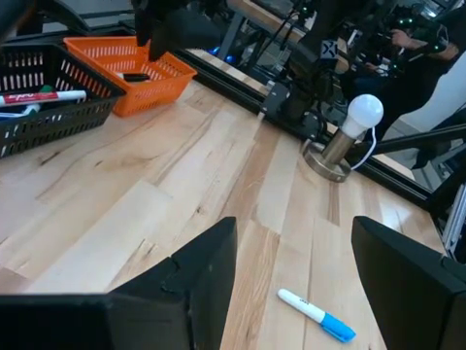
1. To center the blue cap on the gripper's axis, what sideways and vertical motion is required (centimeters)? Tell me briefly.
5.2 centimeters to the right and 18.8 centimeters down.
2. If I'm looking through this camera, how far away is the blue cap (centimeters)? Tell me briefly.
It's about 31.1 centimeters away.
